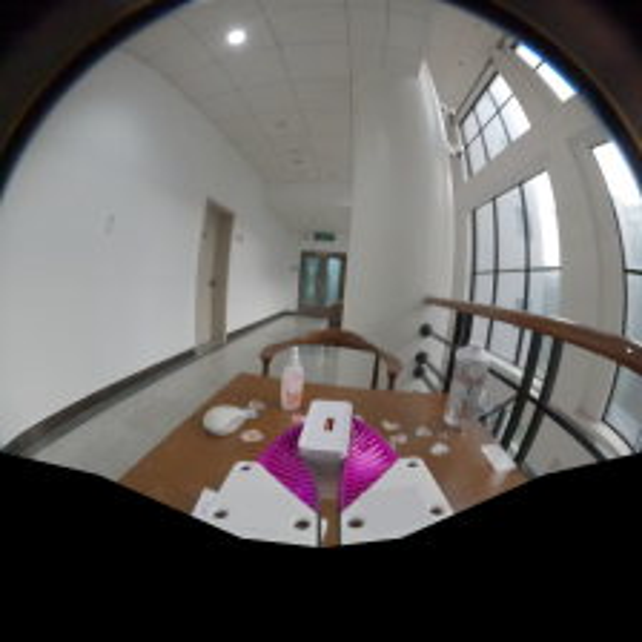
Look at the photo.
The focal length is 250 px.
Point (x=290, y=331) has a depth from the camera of 494.9 cm.
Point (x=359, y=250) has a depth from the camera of 172.1 cm.
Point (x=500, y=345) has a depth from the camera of 441.3 cm.
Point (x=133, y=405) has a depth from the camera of 145.1 cm.
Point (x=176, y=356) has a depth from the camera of 248.3 cm.
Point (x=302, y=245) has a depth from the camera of 711.2 cm.
